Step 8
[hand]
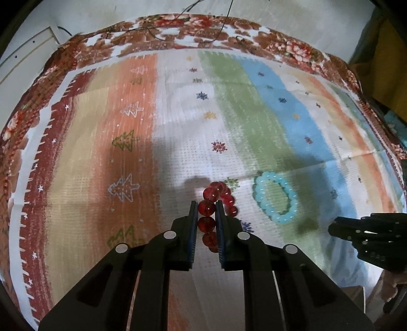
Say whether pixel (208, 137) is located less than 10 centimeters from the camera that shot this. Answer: No.
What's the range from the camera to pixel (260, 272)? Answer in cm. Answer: 4.8
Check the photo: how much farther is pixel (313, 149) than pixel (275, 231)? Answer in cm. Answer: 8.0
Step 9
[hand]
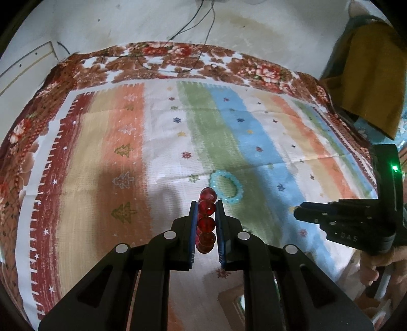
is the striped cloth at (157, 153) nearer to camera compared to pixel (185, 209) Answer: No.
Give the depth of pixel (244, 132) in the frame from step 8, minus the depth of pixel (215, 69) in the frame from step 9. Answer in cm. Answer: -43.4
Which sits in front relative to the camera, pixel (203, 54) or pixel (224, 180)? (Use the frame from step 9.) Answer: pixel (224, 180)
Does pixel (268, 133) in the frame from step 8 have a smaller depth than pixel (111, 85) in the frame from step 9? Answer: Yes.
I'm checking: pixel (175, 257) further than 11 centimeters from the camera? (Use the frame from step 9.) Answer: No.
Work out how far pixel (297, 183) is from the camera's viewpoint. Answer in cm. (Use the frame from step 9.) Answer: 35.0
